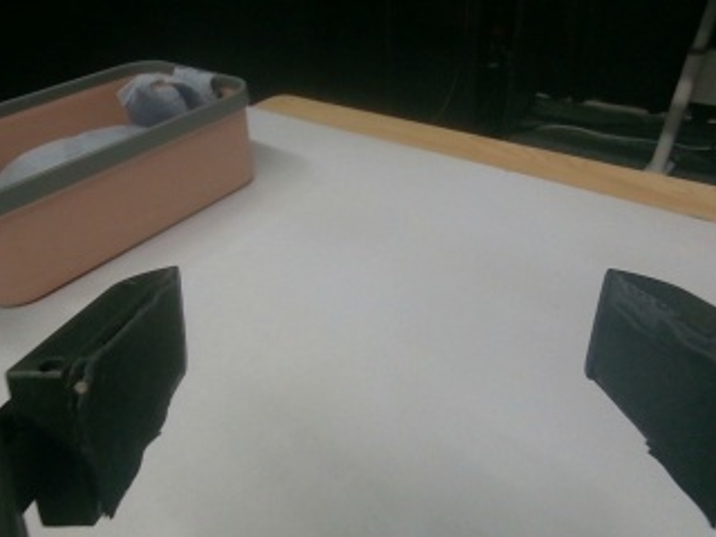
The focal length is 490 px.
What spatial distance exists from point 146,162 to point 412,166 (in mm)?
237

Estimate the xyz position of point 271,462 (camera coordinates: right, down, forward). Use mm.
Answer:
(-42, 95, 237)

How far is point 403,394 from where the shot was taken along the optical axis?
26.3 cm

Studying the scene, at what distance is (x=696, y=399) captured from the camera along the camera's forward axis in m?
0.070

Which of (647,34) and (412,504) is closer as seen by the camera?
(412,504)

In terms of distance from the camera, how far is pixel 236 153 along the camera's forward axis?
0.429 metres

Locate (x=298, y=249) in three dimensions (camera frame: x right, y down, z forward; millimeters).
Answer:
(-46, -15, 373)

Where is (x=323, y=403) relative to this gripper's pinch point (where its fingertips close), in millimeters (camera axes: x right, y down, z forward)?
(-23, 67, 150)

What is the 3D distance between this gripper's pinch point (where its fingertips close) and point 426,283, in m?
0.225

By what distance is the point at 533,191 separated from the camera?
0.417 metres

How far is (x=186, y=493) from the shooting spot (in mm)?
226

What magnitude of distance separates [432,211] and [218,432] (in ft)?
0.796

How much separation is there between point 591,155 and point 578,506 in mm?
1775

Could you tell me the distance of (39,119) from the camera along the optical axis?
454 mm

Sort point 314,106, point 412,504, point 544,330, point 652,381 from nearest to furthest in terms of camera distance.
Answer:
point 652,381 → point 412,504 → point 544,330 → point 314,106

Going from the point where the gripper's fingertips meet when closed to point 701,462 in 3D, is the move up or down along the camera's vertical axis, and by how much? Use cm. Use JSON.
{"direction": "down", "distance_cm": 2.1}

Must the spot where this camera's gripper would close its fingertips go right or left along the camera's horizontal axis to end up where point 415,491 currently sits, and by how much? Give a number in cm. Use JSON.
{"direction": "right", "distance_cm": 2.2}

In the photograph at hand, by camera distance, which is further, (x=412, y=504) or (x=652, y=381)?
(x=412, y=504)

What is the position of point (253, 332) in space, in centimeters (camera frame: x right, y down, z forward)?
(-6.6, 4.1, 30.7)

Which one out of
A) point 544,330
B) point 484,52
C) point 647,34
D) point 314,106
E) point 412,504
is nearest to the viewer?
point 412,504

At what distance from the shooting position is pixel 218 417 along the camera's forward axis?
0.259 metres

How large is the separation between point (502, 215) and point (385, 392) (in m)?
0.193

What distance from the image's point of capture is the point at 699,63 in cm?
137.6

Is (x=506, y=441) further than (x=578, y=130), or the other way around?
(x=578, y=130)

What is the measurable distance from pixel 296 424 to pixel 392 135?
0.407 meters

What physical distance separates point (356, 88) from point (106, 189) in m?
1.254

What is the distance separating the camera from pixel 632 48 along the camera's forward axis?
1.806 meters
